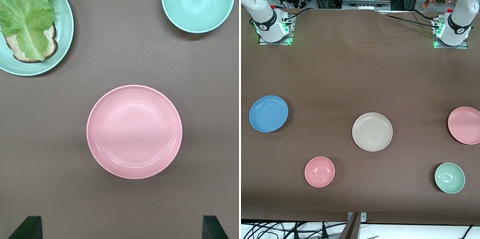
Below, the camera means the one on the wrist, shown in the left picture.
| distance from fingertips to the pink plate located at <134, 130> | 16.6 in |
